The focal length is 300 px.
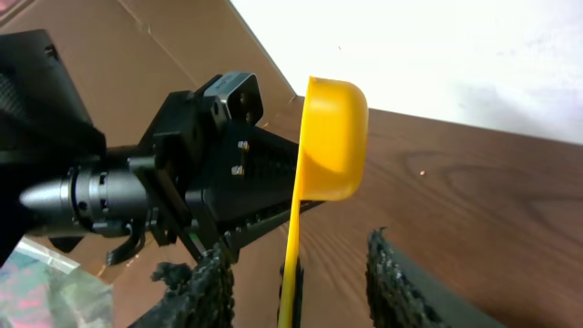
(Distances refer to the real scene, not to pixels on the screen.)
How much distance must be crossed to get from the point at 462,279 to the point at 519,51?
27.8 centimetres

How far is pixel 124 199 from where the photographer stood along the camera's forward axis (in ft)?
0.51

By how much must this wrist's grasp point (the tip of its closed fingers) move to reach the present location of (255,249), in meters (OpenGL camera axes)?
(-0.066, -0.139, -0.498)

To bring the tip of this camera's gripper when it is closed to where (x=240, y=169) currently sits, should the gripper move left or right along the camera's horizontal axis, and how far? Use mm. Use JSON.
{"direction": "left", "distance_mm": 24}

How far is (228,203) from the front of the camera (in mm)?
146

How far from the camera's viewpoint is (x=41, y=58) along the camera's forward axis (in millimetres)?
149

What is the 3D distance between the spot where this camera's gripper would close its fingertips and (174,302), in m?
0.04

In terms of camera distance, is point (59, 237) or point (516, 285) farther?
point (516, 285)

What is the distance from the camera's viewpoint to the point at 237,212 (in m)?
0.15

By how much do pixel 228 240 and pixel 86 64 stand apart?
73.4cm

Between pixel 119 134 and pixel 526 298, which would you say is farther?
pixel 119 134

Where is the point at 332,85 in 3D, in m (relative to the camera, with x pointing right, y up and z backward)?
(0.020, 0.034, -0.132)

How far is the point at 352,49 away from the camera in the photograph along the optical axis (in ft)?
1.90

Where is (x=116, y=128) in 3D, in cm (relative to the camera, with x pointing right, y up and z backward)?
(-44.0, 8.8, -74.8)

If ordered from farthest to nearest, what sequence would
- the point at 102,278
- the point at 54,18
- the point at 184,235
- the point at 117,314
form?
the point at 102,278, the point at 117,314, the point at 54,18, the point at 184,235

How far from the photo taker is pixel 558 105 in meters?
0.36

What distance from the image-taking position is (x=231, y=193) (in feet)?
0.47

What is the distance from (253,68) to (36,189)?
0.78 meters

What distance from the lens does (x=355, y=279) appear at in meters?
0.43

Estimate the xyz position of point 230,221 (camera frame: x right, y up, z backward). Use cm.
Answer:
(-3.2, -3.2, -16.1)

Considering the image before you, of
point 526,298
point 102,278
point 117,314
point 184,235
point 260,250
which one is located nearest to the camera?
point 184,235

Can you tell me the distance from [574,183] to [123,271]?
3.300ft

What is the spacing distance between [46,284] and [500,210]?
104.7 centimetres

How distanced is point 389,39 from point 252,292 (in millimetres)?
492

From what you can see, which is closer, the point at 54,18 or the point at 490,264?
the point at 490,264

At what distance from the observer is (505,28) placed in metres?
0.34

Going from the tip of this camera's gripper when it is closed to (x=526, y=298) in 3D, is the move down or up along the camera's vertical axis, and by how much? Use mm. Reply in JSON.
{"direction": "down", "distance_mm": 106}
